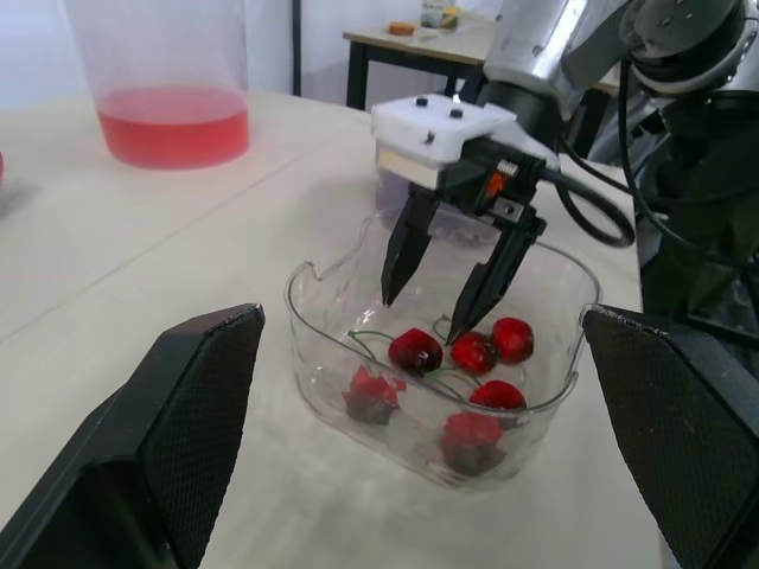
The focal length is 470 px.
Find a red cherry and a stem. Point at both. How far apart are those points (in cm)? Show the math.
Red cherry: pixel (512, 334), depth: about 30.5 cm
Stem: pixel (351, 334), depth: about 31.2 cm
Gap in the image plane: about 10.6 cm
Depth gap = 31.2 - 30.5 = 0.7 cm
Straight-line distance = sqrt(gap in the image plane^2 + depth gap^2) = sqrt(10.6^2 + 0.7^2) = 10.6 cm
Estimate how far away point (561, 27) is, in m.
0.22
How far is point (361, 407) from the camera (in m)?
0.24
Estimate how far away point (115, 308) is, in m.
0.32
